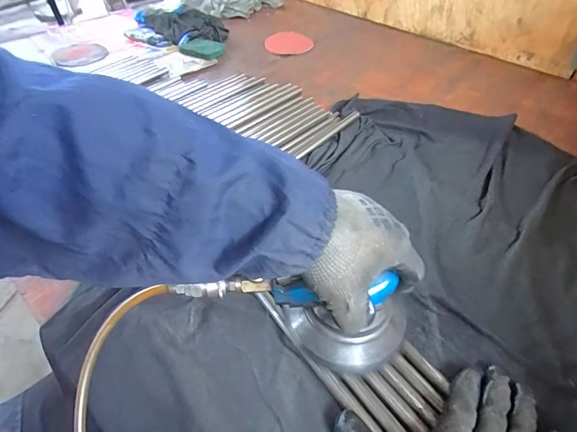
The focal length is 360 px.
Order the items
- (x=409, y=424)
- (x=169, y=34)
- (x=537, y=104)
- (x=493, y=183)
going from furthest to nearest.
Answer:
1. (x=169, y=34)
2. (x=537, y=104)
3. (x=493, y=183)
4. (x=409, y=424)

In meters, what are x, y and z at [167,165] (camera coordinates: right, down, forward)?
(-0.070, -0.029, 0.210)

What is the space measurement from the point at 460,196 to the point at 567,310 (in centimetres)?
18.2

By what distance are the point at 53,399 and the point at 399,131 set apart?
63.6 cm

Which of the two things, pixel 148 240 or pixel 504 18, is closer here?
pixel 148 240

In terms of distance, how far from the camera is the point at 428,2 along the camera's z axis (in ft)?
2.753

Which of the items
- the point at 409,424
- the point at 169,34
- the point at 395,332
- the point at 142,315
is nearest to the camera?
the point at 409,424

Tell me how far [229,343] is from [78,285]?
7.49 inches

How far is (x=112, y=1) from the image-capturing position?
139.9 cm

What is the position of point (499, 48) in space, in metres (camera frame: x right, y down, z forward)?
(0.463, -0.366, 0.789)

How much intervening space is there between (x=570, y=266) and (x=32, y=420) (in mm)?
659

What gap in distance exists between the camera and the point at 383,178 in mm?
527

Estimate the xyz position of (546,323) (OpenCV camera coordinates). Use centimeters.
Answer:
(26.1, 10.9, 36.6)

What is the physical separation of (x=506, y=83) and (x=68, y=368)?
850 millimetres

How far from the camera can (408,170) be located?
0.528 meters

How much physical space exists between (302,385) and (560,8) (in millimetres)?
817

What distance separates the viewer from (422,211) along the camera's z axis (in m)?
0.471

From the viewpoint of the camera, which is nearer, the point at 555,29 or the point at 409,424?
the point at 409,424

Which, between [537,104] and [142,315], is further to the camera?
[537,104]

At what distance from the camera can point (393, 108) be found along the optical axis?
65.6cm

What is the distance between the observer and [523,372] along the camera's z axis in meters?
0.337

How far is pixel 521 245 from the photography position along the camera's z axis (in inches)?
16.96

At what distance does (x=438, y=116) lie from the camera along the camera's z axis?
64.5 centimetres
